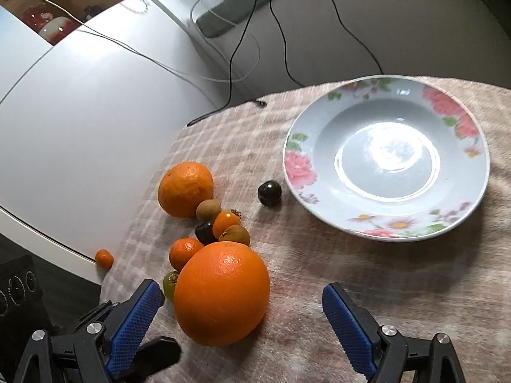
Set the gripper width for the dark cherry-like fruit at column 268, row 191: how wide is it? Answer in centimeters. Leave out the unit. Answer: 2.2
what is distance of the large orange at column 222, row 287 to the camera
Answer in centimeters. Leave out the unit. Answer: 12.3
